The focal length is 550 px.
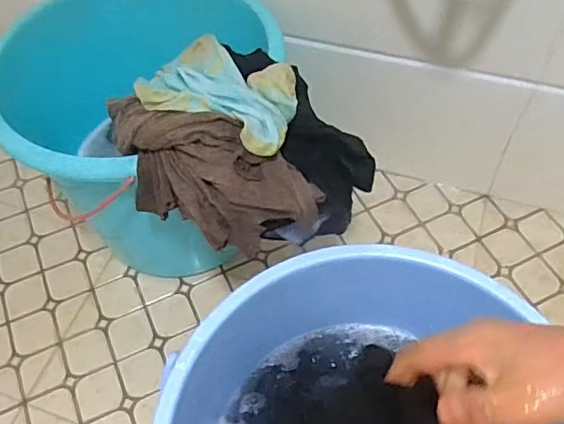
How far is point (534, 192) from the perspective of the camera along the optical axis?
38.25 inches

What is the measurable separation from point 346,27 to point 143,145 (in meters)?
0.430

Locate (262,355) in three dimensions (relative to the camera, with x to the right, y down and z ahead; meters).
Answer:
(-0.023, 0.164, 0.626)

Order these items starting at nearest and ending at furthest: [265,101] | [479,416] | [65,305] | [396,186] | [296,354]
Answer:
[479,416]
[265,101]
[296,354]
[65,305]
[396,186]

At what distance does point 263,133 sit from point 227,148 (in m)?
0.045

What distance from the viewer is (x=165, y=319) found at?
0.897m

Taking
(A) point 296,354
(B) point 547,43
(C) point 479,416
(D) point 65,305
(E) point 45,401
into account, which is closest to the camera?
(C) point 479,416

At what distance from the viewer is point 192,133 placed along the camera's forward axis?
54.0 centimetres

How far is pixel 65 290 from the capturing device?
92.5 cm

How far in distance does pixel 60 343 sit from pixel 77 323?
0.128ft

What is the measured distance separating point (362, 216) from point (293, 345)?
0.405 meters

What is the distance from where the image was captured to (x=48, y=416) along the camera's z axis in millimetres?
812

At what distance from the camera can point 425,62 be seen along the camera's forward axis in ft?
2.696

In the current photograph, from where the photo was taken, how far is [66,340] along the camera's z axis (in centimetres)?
88.6

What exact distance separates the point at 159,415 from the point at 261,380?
0.176 metres

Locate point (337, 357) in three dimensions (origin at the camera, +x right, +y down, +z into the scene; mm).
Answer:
(64, 166, 629)

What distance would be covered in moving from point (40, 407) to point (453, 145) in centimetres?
78.9

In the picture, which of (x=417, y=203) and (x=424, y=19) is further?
(x=417, y=203)

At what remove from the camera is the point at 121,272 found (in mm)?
937

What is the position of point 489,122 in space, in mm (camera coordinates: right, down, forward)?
(337, -146, 893)

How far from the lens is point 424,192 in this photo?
1010 millimetres

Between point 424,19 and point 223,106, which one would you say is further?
point 424,19

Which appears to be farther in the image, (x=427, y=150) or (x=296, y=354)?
(x=427, y=150)
